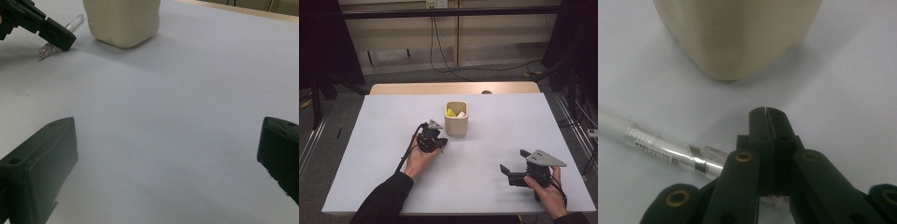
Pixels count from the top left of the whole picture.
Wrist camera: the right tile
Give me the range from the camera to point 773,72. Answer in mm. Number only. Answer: 135
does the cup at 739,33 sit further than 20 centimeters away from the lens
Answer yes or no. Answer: No
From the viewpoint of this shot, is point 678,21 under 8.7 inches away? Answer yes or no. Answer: Yes
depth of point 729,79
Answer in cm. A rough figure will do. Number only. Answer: 12
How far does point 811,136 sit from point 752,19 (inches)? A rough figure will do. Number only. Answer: 3
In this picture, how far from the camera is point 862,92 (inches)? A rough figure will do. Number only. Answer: 5
